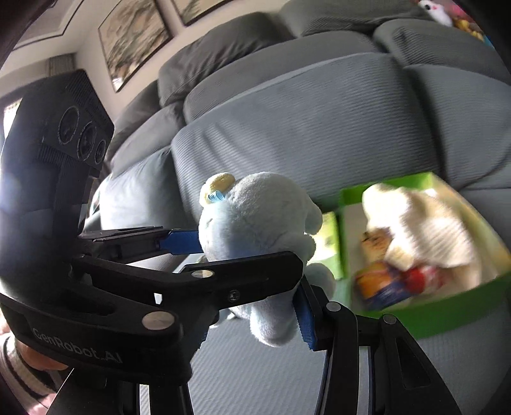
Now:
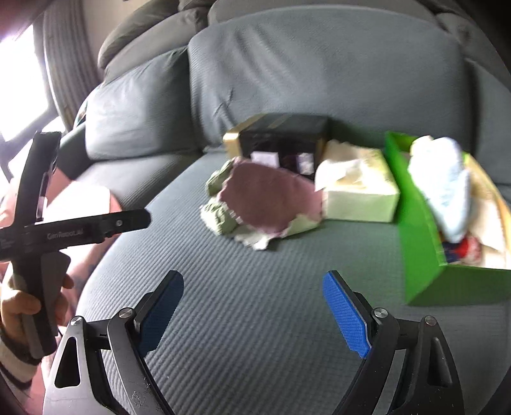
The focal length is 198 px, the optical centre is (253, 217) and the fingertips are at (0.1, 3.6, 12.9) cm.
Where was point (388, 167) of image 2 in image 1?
[335, 228]
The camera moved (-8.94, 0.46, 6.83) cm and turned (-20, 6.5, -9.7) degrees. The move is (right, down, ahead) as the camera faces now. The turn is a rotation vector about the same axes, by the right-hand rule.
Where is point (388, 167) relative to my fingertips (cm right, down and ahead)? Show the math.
Same point in image 1: (335, 228)
Lens distortion: too large to triangulate
Depth by eye ≈ 21.8 cm
Right of the camera ≈ 18.4 cm
Down from the camera ≈ -6.8 cm
Offset = (right, down, depth) - fingertips = (18.4, -6.8, 21.8) - (0.1, 3.6, 12.9) = (18.3, -10.4, 8.9) cm
Between the fingers? no
